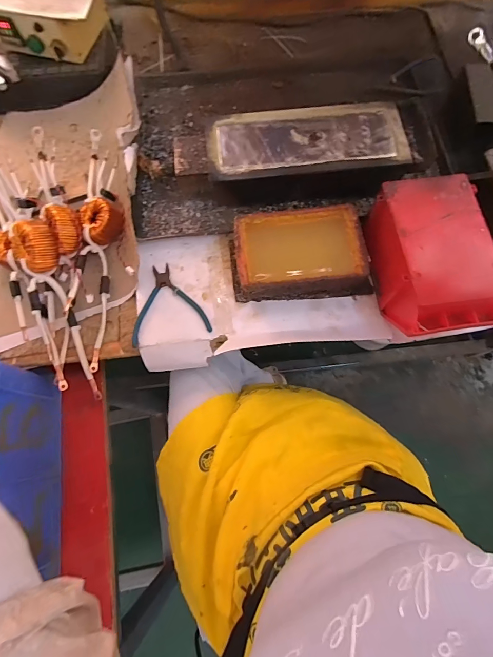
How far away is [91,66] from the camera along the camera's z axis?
2.289ft

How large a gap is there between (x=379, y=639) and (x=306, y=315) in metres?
0.417

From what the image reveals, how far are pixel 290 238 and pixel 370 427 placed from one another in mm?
326

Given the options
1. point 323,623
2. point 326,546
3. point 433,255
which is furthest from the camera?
point 433,255

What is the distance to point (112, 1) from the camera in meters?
0.779

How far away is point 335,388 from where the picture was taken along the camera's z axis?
126.0 cm

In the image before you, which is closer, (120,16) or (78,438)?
(78,438)

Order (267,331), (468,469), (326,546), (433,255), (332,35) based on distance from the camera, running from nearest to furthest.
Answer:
(326,546) < (433,255) < (267,331) < (332,35) < (468,469)

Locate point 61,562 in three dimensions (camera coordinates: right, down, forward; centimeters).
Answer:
(-27.7, 35.2, 55.6)

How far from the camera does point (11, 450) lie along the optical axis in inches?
19.57

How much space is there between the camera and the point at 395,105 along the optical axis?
594 mm

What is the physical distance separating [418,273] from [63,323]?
56.8 centimetres

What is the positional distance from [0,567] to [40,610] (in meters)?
0.053

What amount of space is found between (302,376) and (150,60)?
1.042m

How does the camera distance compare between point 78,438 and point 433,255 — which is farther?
point 78,438

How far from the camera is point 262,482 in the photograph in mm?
460

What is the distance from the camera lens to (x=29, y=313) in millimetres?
569

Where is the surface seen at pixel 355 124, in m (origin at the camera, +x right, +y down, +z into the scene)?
(0.190, -0.356, 0.578)

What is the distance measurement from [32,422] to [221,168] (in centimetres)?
49.1

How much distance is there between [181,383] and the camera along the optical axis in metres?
0.620

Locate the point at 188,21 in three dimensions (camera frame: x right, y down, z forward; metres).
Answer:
(-0.132, -0.717, 0.789)

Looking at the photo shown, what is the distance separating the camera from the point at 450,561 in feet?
0.739

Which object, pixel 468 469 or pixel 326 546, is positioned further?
pixel 468 469
